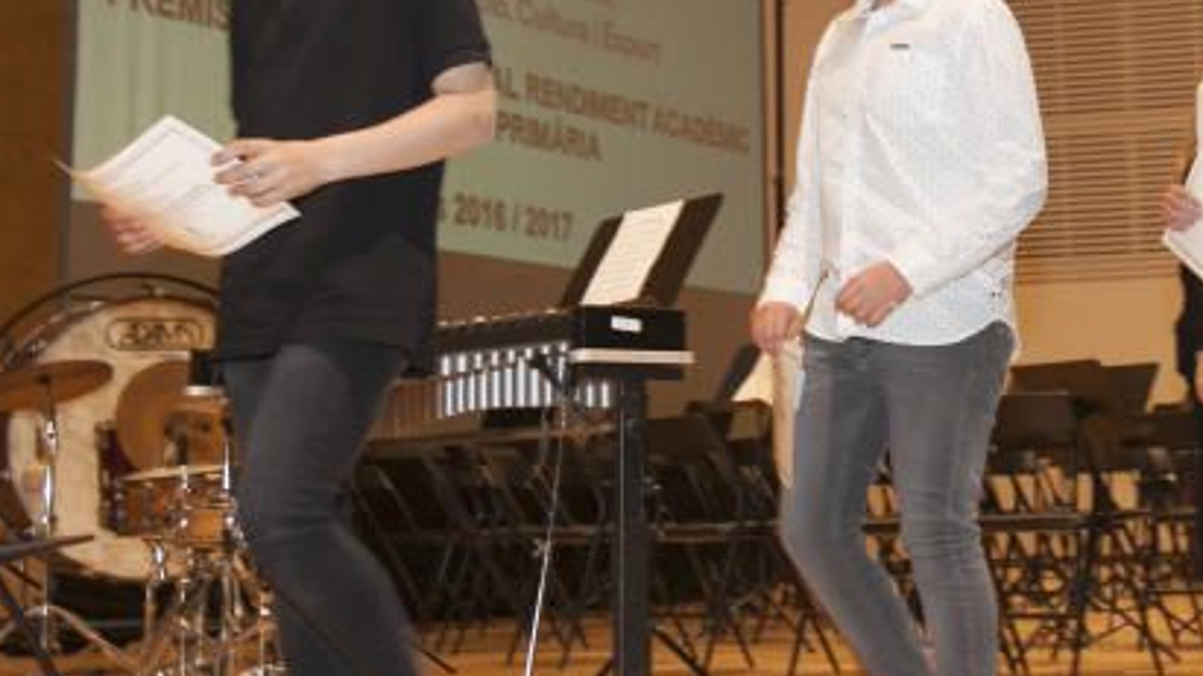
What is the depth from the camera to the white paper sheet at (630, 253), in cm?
417.2
